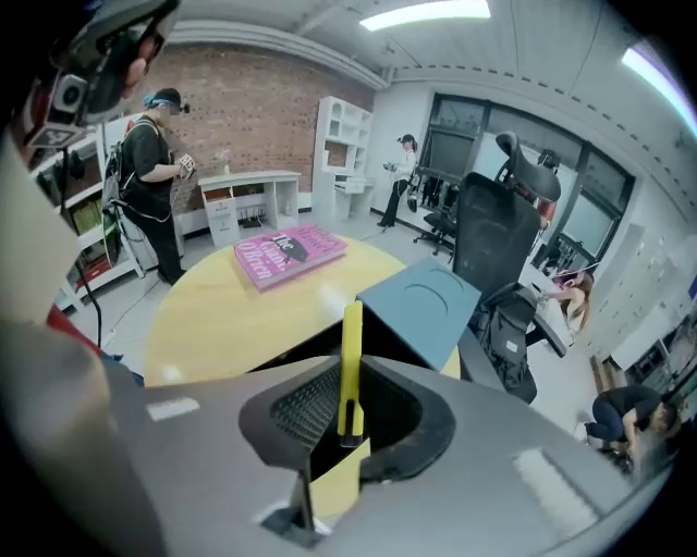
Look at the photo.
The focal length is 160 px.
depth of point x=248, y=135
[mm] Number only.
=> 1528
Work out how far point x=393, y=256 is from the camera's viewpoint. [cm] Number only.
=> 200.4
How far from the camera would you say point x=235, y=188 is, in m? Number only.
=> 1.769
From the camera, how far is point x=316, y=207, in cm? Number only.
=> 275.1
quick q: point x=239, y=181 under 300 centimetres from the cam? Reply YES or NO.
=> YES.
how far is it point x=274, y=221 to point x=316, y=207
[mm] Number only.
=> 910
